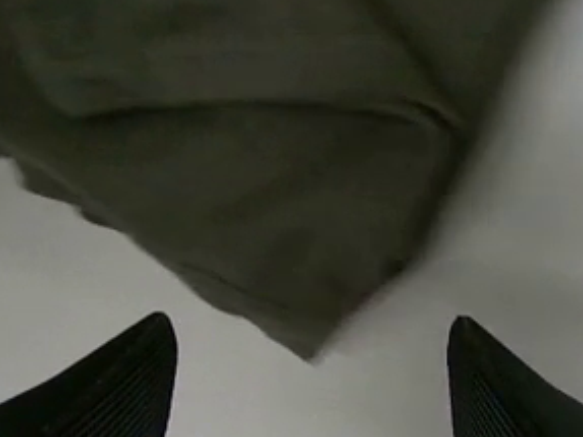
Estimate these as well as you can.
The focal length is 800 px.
How far away does the surface at [561, 139] sit from the point where this was shot? Report lengths in mm.

The depth is 268mm.

If I'm looking through this camera, how far away is the surface at [417, 88]? Report lengths in mm.

Estimated at 221mm.

Tell me the distance between the camera and the surface at [454, 5]. Report lengths in mm.

About 232mm from the camera.

Tell me if the surface at [135, 78] is beyond 510mm from the camera.

no

